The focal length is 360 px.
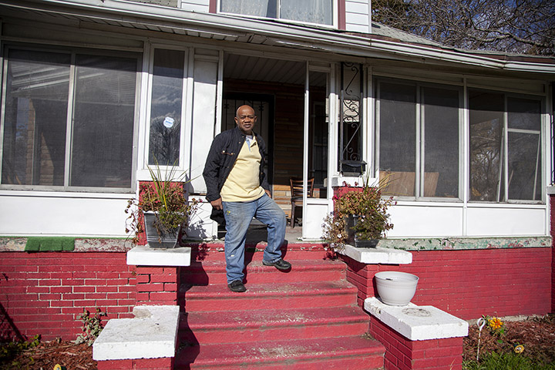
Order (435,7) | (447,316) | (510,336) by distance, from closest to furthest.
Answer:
(447,316) → (510,336) → (435,7)

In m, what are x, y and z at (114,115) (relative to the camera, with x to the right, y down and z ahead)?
(-2.10, -0.90, 4.69)

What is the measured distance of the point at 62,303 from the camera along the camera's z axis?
422cm

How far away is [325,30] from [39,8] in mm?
3248

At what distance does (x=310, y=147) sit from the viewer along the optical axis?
25.0ft

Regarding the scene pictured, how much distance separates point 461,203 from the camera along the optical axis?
568 cm

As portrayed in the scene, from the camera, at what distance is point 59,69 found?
4570mm

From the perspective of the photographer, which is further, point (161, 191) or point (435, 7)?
point (435, 7)

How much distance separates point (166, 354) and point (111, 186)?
263 cm

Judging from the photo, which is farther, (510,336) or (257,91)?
(257,91)

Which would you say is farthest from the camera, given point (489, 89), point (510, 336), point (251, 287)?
point (489, 89)

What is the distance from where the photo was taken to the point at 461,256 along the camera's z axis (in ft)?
17.9

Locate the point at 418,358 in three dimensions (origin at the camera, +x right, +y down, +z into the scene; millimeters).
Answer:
(1238, 1530, 3199)

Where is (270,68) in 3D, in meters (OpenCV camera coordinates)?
(-0.12, -2.09, 6.50)

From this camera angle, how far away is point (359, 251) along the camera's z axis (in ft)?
13.5

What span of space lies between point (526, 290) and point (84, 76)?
713 centimetres

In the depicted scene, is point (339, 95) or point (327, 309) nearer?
point (327, 309)

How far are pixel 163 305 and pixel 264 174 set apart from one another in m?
1.86

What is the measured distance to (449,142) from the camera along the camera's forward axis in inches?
229

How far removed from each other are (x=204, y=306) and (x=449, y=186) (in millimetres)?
4216

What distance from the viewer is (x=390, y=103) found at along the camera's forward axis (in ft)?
18.5

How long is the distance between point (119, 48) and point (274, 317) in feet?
12.6

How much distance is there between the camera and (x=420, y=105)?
18.9 ft
